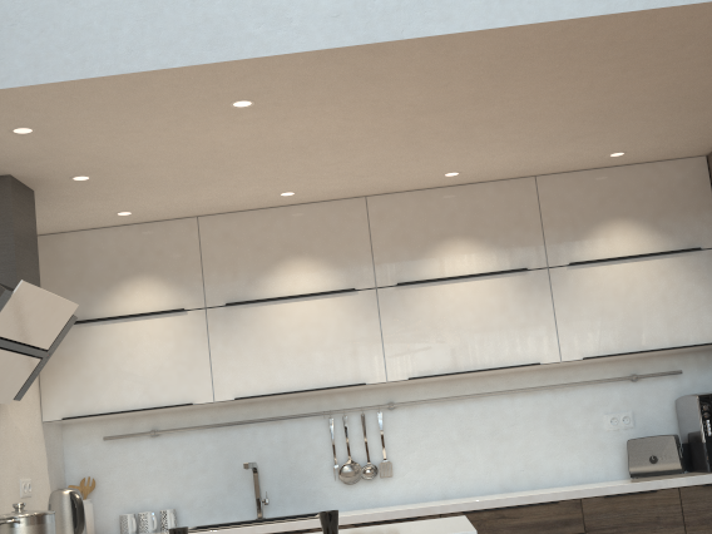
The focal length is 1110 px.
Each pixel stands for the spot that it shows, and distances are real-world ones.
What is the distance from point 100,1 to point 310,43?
70 cm

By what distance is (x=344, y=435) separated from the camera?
226 inches

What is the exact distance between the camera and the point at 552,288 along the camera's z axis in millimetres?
5492

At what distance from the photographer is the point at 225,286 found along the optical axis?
5586mm

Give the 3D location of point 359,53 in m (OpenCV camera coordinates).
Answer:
(0.01, -0.70, 3.64)

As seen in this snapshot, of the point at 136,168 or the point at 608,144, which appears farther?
the point at 608,144

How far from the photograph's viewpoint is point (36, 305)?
4539 mm

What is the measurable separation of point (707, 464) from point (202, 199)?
2.69 m

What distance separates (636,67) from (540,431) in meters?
2.26

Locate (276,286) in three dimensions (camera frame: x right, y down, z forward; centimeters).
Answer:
(-40, 10, 557)

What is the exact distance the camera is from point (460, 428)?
18.8ft

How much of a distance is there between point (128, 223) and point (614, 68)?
268cm

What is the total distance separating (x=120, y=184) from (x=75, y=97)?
1173 millimetres

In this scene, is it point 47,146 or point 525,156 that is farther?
point 525,156

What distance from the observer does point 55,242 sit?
5.67m

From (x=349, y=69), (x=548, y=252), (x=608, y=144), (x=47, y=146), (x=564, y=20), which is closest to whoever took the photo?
(x=564, y=20)

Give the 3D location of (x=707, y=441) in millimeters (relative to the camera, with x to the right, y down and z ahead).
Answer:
(1652, 821, 5190)

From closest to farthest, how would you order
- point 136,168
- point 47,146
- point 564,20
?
point 564,20, point 47,146, point 136,168

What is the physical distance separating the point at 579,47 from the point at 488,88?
44 cm

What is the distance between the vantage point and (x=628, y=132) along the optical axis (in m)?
4.97

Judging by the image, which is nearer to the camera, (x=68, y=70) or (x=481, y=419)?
(x=68, y=70)

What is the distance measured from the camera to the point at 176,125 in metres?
4.18

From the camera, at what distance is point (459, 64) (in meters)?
3.85
